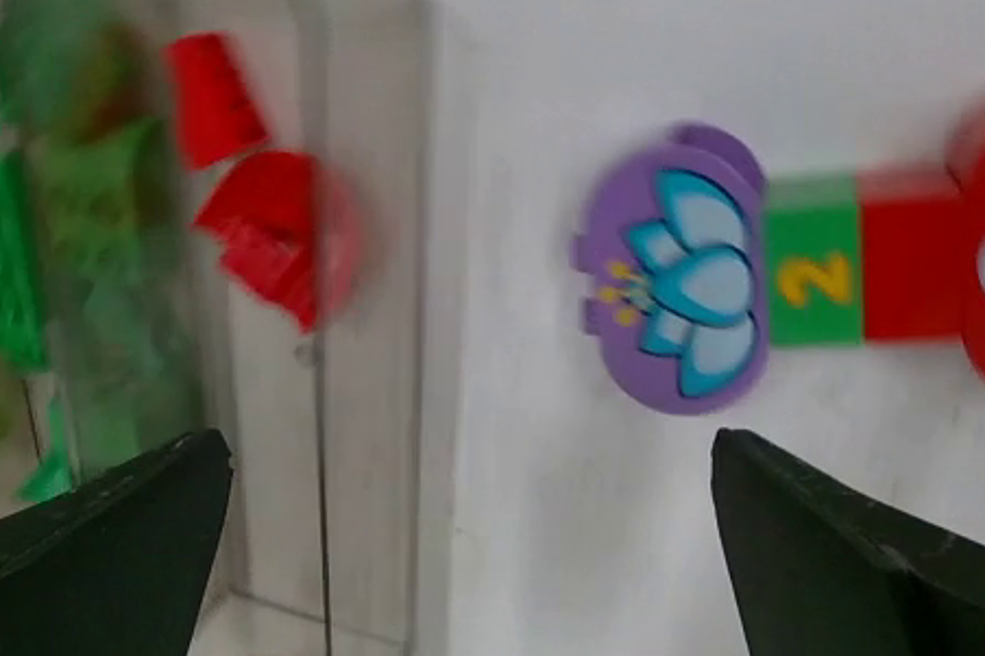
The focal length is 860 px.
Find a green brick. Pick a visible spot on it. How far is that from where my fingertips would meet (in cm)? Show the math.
Where the fingertips would meet: pixel (462, 449), depth ≈ 14.9 cm
Green brick: pixel (811, 212), depth ≈ 17.7 cm
Ahead = object depth − fingertip depth = 17.7 − 14.9 = 2.8 cm
Right of the fingertips ≈ 7.1 cm
Down from the fingertips ≈ -4.6 cm
Straight-line distance = √(ahead² + right² + down²) = √(2.8² + 7.1² + (-4.6)²) = 8.9 cm
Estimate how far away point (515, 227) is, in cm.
23.1
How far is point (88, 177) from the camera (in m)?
0.25
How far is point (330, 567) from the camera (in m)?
0.30
